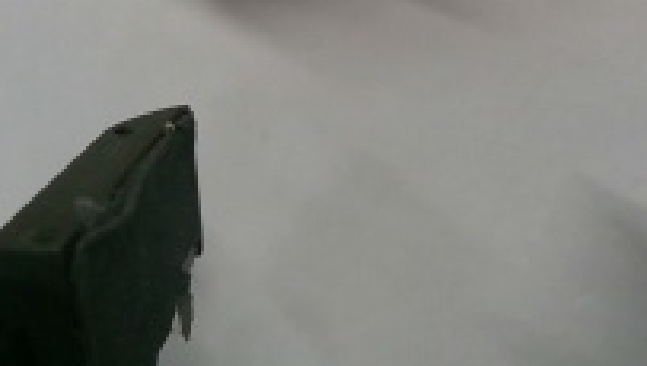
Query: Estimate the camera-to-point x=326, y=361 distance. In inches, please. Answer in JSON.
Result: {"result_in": 5.2}
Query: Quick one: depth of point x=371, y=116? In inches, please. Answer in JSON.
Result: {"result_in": 5.8}
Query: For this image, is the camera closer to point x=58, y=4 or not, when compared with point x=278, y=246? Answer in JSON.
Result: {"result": false}
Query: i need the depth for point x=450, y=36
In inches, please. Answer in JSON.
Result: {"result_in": 6.0}
